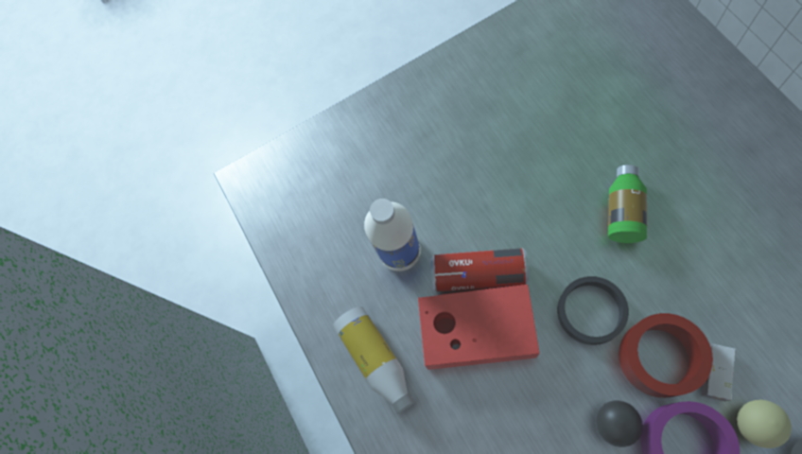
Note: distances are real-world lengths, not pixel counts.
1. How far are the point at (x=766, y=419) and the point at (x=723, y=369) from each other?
around 7.4 cm
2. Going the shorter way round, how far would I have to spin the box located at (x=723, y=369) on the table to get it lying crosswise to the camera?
around 75 degrees
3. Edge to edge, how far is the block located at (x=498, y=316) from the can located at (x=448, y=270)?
around 0.4 cm
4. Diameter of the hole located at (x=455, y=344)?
around 1.5 cm
